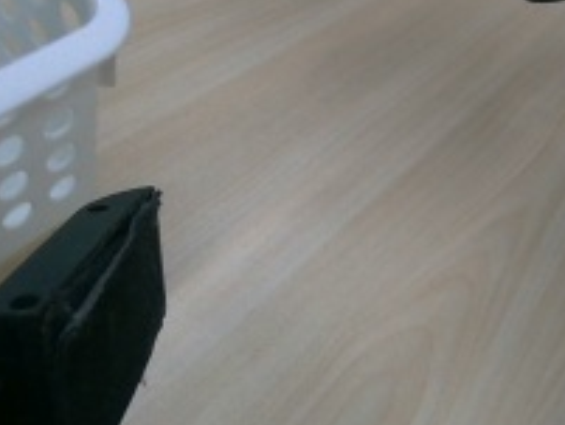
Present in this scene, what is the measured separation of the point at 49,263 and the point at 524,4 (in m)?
0.354

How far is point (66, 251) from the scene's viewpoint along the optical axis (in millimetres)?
75

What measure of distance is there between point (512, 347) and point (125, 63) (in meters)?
0.188

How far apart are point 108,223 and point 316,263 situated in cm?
14.5

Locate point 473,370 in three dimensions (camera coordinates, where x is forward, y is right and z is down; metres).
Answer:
(0.209, 0.066, 0.054)

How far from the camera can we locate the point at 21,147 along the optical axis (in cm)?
15.8

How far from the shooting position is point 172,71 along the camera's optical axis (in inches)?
10.09

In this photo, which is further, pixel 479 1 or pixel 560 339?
pixel 479 1

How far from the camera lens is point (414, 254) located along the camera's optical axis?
23.0cm

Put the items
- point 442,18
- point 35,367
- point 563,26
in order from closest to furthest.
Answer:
point 35,367 → point 442,18 → point 563,26

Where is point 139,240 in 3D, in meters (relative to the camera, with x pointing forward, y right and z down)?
(0.082, -0.019, 0.004)

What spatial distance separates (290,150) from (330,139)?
1.9 cm

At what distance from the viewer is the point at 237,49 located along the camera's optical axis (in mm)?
273

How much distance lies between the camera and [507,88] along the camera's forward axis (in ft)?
0.984

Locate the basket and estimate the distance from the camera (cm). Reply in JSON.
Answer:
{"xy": [15, 105], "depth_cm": 12.7}

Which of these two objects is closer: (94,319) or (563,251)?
(94,319)

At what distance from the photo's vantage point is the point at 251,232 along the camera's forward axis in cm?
22.1

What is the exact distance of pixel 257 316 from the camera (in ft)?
0.667
